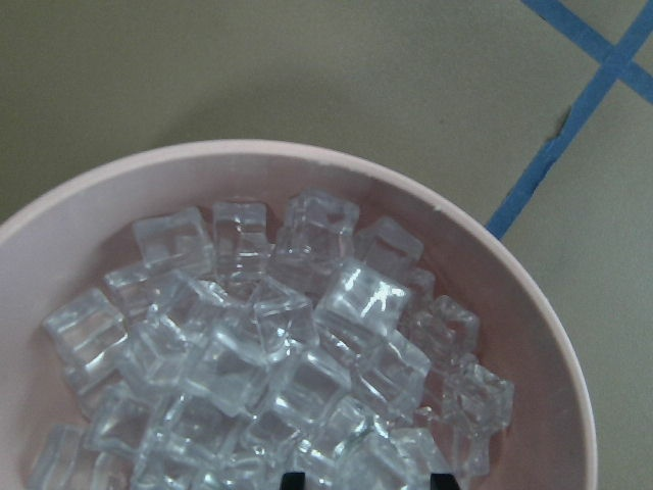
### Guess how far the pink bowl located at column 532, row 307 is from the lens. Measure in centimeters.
13.1

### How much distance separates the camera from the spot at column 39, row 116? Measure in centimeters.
21.1

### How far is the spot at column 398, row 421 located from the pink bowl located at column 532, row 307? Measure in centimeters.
7.4

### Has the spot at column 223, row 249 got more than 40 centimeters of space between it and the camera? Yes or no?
no

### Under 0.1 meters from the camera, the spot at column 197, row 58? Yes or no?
no

